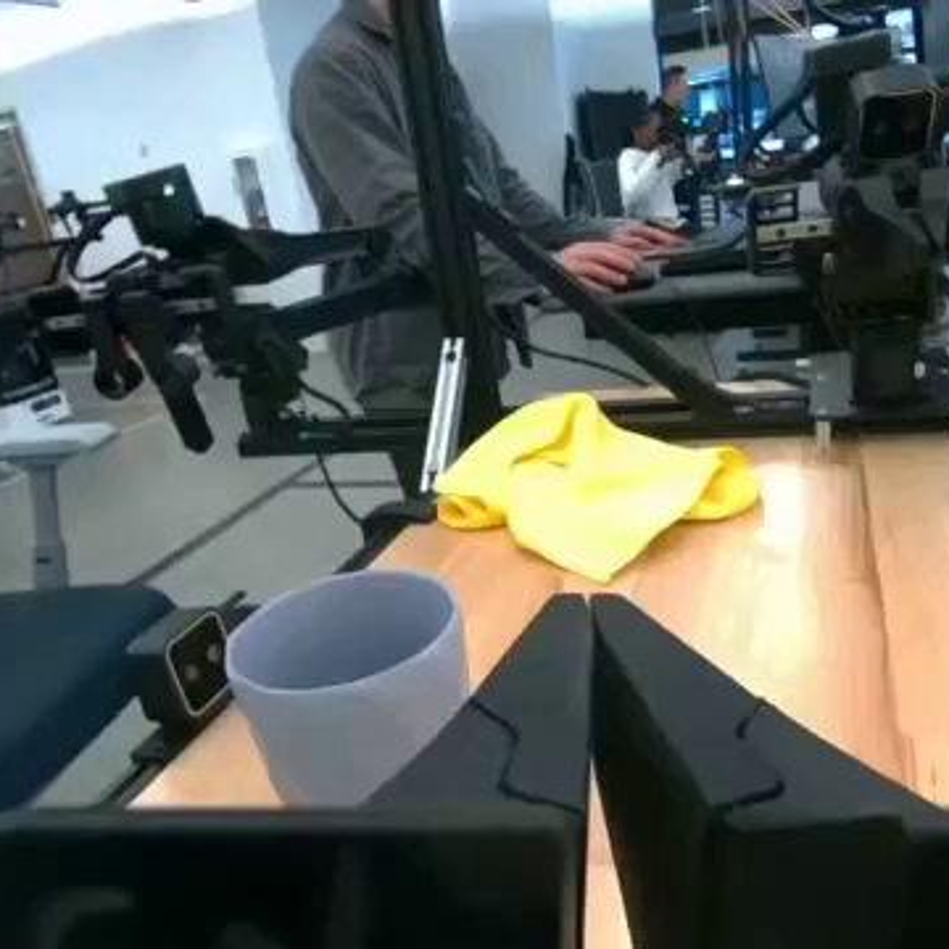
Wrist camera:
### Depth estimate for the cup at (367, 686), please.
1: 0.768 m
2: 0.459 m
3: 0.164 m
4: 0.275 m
4

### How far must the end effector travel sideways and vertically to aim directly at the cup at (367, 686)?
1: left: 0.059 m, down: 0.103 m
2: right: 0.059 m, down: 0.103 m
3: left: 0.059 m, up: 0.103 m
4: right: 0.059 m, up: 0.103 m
1

